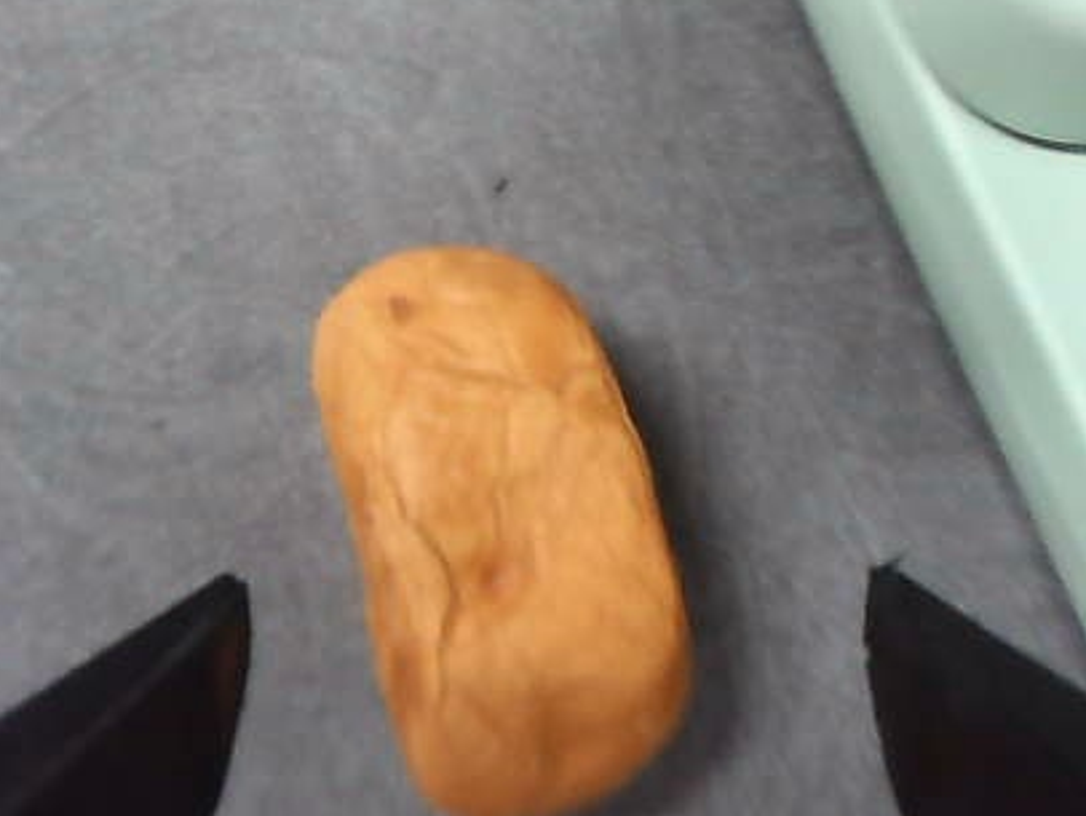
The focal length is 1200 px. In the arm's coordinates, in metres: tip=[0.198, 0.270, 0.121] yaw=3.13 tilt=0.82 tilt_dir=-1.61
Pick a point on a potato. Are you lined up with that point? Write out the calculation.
Potato: at (501, 531)
Spot straight below the gripper: (548, 687)
Offset right in the picture ~ -0.007 m
Offset up in the picture ~ 0.022 m
Picture right, in the arm's axes = (cos(yaw), sin(yaw)) = (cos(3.13), sin(3.13)) = (-1.000, 0.012)
Picture up, in the arm's axes = (-sin(yaw), cos(yaw)) = (-0.012, -1.000)
Move = offset right * picture right + offset up * picture up = -0.007 * (-1.000, 0.012) + 0.022 * (-0.012, -1.000) = (0.007, -0.022) m
New position = tip + move = (0.198, 0.270) + (0.007, -0.022) = (0.205, 0.248) m
Length of the move = sqrt(0.007**2 + (-0.022)**2) = 0.023 m
Lined up (within 0.02 m)? 0.023 >= 0.02, so no
